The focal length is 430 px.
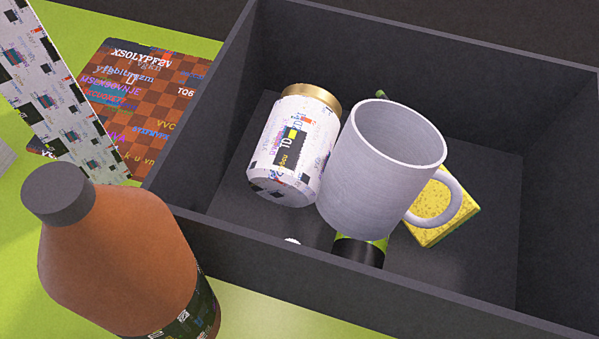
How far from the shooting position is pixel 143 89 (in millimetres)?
649

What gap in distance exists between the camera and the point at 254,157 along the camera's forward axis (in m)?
0.408

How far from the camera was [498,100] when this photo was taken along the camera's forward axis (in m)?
0.533

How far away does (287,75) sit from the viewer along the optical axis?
61.4 centimetres

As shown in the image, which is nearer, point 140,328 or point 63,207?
point 63,207

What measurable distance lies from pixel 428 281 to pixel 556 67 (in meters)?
0.279

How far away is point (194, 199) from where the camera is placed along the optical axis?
49.0cm

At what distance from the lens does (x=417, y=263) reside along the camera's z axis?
0.518 metres

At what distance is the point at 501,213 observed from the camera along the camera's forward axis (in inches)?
21.89

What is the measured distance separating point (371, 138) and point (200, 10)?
806 mm

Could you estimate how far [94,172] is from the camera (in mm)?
521

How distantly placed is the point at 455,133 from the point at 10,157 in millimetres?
606

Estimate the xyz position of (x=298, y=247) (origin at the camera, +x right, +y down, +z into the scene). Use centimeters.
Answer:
(-0.1, 6.3, 34.8)

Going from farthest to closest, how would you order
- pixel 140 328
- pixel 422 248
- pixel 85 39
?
pixel 85 39
pixel 422 248
pixel 140 328

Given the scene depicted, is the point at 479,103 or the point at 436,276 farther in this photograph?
the point at 479,103

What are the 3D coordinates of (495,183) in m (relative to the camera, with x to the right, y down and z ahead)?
(0.265, 0.019, 0.579)

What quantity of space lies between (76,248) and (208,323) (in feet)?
0.722

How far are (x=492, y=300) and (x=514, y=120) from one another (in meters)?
0.228

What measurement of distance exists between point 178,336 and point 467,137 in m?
0.456

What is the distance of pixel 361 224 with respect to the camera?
0.395 m

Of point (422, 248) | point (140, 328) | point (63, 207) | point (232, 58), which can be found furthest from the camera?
point (422, 248)

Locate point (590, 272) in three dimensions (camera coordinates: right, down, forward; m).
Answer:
(0.252, 0.089, 0.370)
